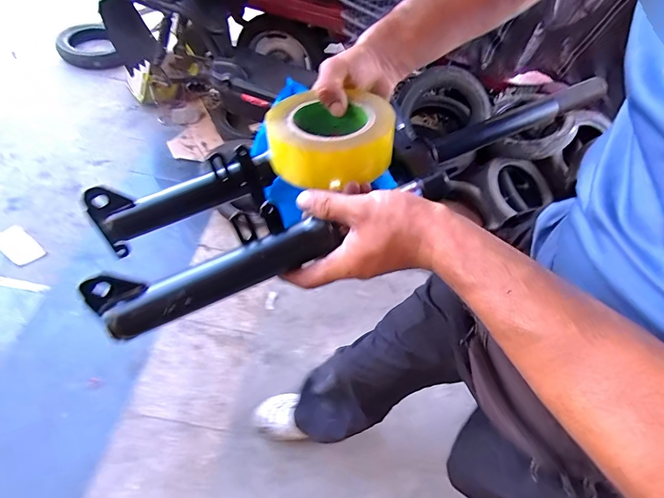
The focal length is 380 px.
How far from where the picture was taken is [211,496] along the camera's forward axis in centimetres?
99.5

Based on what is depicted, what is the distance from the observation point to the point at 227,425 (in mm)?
1093

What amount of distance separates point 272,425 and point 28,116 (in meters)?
1.63

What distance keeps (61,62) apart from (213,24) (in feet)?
2.90

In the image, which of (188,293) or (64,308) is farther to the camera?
(64,308)

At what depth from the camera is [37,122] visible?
1600 millimetres

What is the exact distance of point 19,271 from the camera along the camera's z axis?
1253 mm

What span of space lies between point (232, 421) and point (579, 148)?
1.76 metres

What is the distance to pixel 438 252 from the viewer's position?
0.28 metres

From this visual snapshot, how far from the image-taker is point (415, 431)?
1.10 m

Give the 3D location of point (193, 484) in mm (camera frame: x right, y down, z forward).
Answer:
(-368, 625, 1003)

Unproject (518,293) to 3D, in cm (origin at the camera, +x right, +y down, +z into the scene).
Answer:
(12.2, 2.9, 24.7)

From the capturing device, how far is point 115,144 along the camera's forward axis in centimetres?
160.8

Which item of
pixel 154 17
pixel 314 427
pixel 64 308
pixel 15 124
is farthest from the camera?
pixel 154 17

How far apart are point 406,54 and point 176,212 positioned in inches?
12.12

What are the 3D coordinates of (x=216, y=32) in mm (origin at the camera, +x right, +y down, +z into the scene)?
(-451, -840, 1471)

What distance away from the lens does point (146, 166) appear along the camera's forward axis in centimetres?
166.8

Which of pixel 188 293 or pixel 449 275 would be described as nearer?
pixel 449 275

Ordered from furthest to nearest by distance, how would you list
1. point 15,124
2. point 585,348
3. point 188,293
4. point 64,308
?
point 15,124
point 64,308
point 188,293
point 585,348

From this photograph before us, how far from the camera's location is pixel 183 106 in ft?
6.01

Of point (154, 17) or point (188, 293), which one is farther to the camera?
point (154, 17)

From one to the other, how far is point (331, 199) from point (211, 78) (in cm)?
154.3

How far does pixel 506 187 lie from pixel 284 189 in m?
1.58
